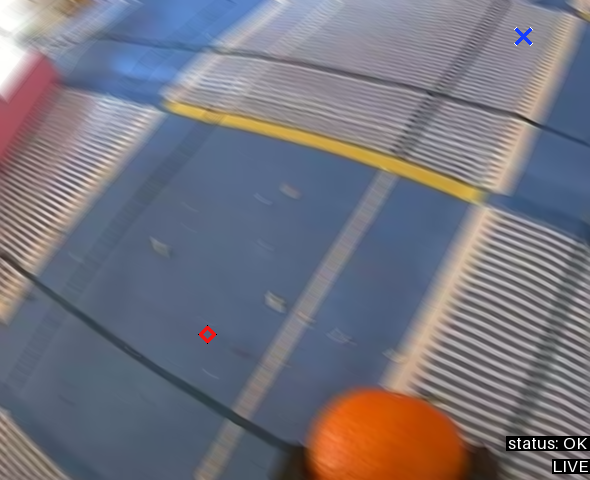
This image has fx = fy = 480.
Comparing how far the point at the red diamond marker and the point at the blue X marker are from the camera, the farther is the point at the blue X marker.
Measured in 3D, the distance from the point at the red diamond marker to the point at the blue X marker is 8.3 inches.
